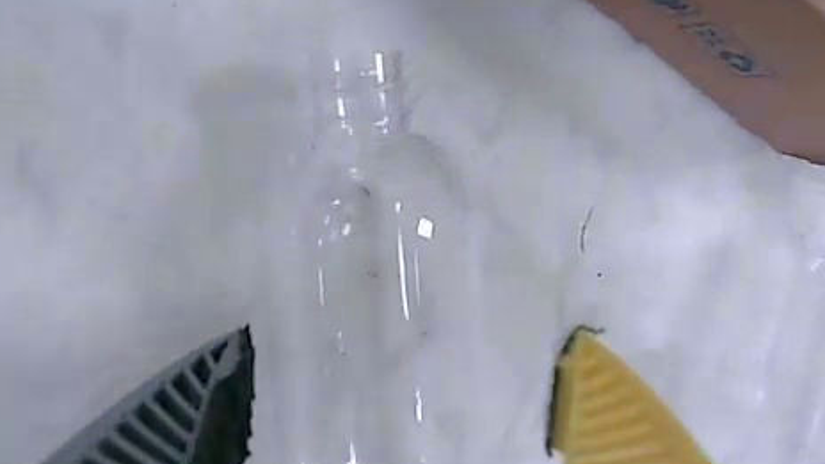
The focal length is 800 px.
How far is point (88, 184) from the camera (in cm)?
15.9
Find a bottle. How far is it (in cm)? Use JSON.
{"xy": [374, 372], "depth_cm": 18.1}
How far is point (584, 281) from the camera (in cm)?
19.6
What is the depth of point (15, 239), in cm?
15.7
